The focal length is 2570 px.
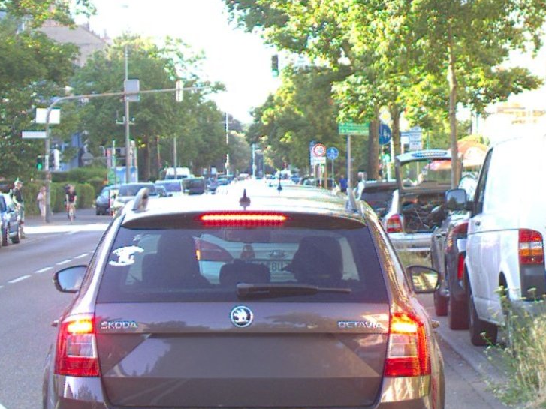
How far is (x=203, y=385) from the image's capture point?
1024cm

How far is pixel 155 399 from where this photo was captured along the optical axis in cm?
1025

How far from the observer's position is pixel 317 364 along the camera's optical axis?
10226mm

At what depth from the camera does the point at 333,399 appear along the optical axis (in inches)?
404

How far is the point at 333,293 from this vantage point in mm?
10259

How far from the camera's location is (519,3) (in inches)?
1434

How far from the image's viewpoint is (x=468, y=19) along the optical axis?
120 feet

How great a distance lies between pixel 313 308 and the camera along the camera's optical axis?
1026cm

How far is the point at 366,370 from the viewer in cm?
1034

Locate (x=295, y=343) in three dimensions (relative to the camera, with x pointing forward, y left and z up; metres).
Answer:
(10.26, -0.09, -0.55)

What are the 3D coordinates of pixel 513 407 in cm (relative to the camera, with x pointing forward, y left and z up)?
(1770, -165, -140)

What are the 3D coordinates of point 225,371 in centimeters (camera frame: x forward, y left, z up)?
(1023, 19, -66)
